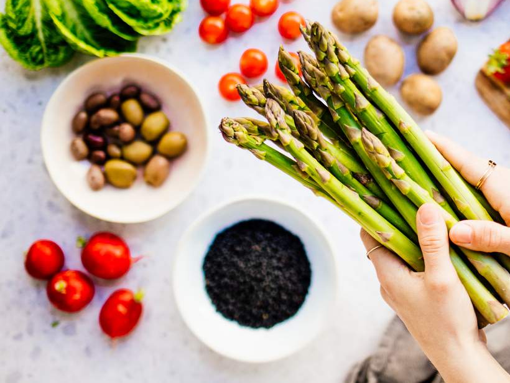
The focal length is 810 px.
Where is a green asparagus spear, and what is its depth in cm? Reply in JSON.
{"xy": [475, 258], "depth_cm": 50.5}
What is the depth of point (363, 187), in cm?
50.8
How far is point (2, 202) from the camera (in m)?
0.65
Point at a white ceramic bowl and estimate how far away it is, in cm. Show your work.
Pixel: (139, 192)
Endpoints: (112, 220), (136, 53)
Size in the image = sqrt((136 - 112)**2 + (220 - 53)**2) = 169 px
Physical size ~ 13.2 cm
Depth = focal length * physical size / size in the image = 810 * 13.2 / 169 = 63.3 cm
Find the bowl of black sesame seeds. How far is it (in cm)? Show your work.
Pixel: (255, 279)
Endpoints: (194, 223), (315, 336)
Size in the image = sqrt((315 - 194)**2 + (336 - 223)**2) = 166 px
Physical size ~ 12.9 cm
Depth = focal length * physical size / size in the image = 810 * 12.9 / 166 = 62.9 cm
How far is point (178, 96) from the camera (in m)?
0.64
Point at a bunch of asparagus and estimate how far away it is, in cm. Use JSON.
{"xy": [374, 167], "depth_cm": 50.3}
